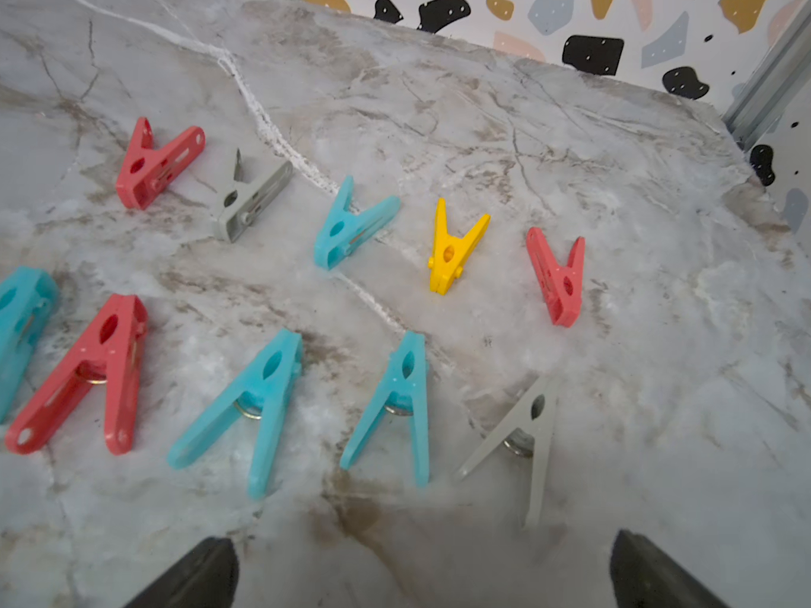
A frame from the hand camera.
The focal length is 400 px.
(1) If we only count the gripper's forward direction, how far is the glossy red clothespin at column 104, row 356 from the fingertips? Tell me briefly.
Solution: Roughly 2.1 inches.
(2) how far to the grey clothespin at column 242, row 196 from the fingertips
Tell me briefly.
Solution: approx 6.5 inches
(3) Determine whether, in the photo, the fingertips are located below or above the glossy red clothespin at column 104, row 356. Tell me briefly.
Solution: The fingertips appear below the glossy red clothespin at column 104, row 356 in the photo.
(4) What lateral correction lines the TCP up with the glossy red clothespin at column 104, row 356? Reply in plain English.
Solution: For the glossy red clothespin at column 104, row 356: 4.3 inches left.
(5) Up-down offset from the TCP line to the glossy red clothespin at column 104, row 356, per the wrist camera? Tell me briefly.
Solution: About 0.8 inches up.
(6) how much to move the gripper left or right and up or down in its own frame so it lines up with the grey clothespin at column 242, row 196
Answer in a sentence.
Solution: The alignment correction needed for the grey clothespin at column 242, row 196 in gripper coordinates is 3.4 inches left and 2.2 inches up.
